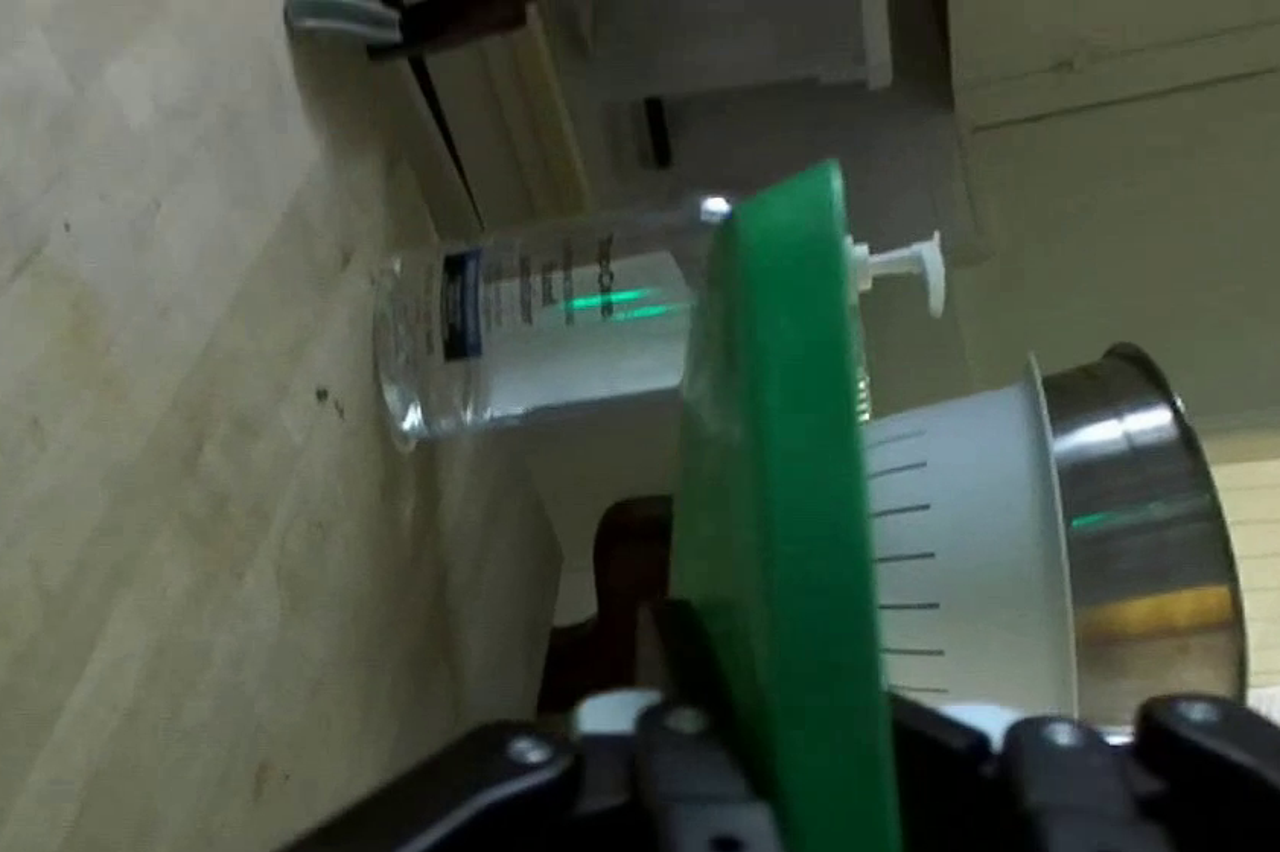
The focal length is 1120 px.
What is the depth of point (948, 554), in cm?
62.8
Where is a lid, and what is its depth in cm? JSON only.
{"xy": [808, 458], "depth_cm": 11.3}
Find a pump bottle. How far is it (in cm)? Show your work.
Position in the image: (550, 326)
Endpoints: (541, 224), (578, 409)
Size in pixels = √((578 − 541)² + (409 − 224)²) = 189 px
Physical size ≈ 9.1 cm
Depth = focal length × physical size ÷ size in pixels = 1120 × 9.1 ÷ 189 = 53.9 cm
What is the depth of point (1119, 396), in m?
0.633
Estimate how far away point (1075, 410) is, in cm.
63.9
